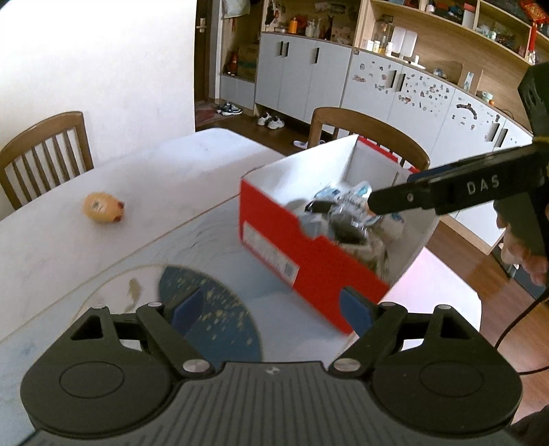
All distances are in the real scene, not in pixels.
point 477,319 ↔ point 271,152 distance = 55 cm.
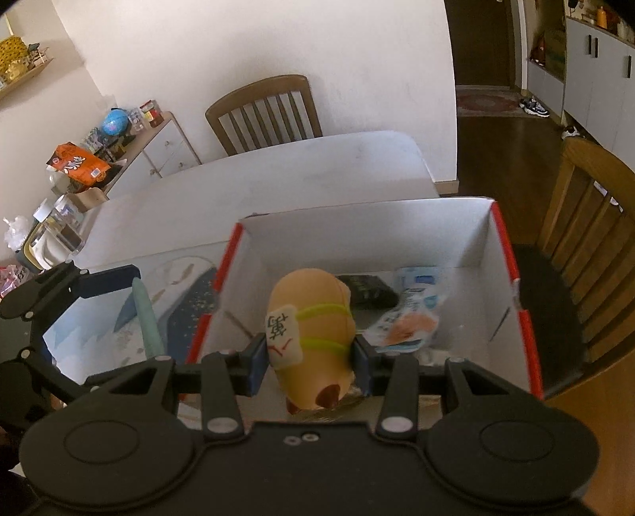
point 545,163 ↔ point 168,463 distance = 212 cm.
